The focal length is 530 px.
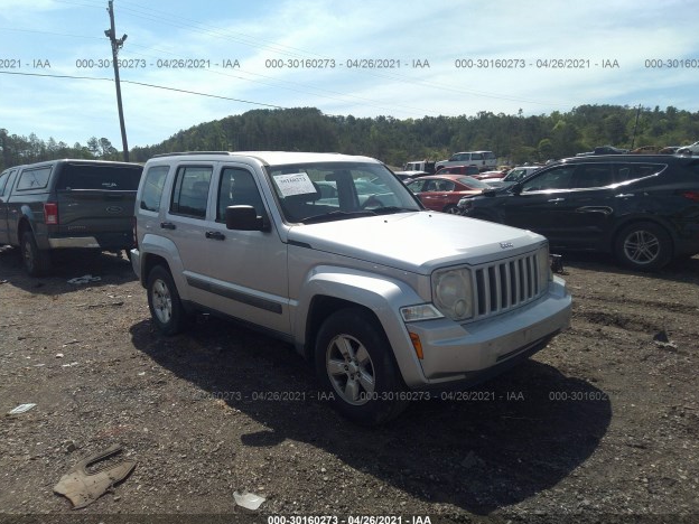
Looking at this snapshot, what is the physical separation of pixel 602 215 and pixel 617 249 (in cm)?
57

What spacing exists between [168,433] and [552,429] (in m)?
2.65

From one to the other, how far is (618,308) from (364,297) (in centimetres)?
411

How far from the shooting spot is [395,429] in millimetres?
3651

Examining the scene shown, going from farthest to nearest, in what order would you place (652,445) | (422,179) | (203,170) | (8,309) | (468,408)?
(422,179)
(8,309)
(203,170)
(468,408)
(652,445)

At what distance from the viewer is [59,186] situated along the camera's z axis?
888 cm

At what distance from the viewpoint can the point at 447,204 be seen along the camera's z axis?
14196 millimetres

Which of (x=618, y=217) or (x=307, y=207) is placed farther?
(x=618, y=217)

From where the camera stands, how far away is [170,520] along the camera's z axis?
2.84 meters

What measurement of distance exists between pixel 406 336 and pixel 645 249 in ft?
20.4

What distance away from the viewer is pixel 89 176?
30.5 feet

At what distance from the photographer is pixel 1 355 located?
5.55 metres

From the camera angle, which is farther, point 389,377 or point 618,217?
point 618,217

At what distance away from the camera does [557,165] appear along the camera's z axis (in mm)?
9018

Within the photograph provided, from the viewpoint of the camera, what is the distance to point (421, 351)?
3181mm

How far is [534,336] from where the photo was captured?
11.9ft

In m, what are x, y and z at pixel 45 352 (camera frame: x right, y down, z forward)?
(-3.21, 0.95, 5.61)

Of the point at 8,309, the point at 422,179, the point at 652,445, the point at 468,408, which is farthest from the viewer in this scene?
the point at 422,179

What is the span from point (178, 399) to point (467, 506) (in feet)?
8.24

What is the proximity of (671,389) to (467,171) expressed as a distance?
25750 mm

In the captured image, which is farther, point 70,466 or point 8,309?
point 8,309

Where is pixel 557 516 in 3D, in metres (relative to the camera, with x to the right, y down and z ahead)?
(1.07, 1.31, 2.72)

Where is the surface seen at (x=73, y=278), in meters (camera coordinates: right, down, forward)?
(-4.93, 0.29, 9.50)
